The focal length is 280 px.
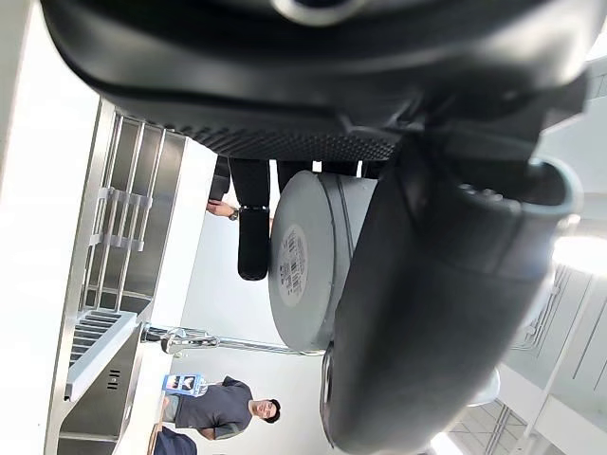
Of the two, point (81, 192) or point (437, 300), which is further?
point (81, 192)

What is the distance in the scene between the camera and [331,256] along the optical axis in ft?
0.278

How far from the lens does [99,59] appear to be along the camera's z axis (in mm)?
43

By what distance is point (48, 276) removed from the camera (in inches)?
9.17

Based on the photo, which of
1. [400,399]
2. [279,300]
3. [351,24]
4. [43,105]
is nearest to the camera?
[351,24]

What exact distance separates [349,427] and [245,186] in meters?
0.102

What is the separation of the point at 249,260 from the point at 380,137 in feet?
0.290

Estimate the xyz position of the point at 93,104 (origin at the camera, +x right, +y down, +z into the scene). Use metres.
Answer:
(-0.197, -0.119, 0.247)

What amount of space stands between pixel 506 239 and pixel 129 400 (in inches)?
31.28

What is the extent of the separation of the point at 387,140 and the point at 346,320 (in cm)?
4.6

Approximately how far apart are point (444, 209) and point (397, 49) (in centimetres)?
2.3

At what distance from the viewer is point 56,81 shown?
19.5 cm

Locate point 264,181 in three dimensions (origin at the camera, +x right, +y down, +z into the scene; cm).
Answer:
(-2.5, -2.7, 13.1)

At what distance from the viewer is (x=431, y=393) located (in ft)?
0.192

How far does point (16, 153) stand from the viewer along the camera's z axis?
0.174 m

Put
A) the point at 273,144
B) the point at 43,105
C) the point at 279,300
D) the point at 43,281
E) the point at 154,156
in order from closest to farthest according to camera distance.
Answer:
the point at 273,144
the point at 279,300
the point at 43,105
the point at 43,281
the point at 154,156

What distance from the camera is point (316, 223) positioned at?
94 mm

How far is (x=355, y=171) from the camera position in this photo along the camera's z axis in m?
0.121

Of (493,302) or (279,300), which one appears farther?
(279,300)

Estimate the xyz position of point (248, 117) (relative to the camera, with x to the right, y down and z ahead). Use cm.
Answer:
(-1.3, -2.3, 5.2)

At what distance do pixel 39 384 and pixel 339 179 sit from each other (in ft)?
1.081

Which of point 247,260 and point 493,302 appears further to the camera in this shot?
point 247,260

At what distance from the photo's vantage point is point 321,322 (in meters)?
0.087
